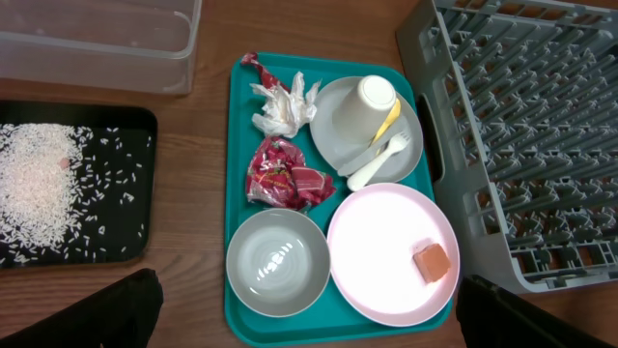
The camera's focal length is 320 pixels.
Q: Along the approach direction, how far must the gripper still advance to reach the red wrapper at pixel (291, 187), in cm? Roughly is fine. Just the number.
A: 29
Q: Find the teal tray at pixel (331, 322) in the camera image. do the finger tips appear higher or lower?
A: Higher
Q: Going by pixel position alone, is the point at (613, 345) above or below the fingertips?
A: Below
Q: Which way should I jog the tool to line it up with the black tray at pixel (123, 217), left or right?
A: left
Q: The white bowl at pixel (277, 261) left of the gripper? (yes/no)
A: Yes
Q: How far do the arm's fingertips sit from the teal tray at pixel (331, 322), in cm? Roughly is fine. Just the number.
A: 33
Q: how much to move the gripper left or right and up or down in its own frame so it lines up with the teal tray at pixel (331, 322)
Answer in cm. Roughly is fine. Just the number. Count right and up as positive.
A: (3, -26)
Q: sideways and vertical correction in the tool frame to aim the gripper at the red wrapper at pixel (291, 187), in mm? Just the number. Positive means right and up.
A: (-25, -124)
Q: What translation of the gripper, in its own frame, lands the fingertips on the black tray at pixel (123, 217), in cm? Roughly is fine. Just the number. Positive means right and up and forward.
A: (-22, -14, 24)
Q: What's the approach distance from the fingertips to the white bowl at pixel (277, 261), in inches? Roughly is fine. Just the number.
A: 9
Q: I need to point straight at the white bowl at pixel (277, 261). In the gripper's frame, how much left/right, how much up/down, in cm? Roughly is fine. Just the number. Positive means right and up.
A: (-4, -20)
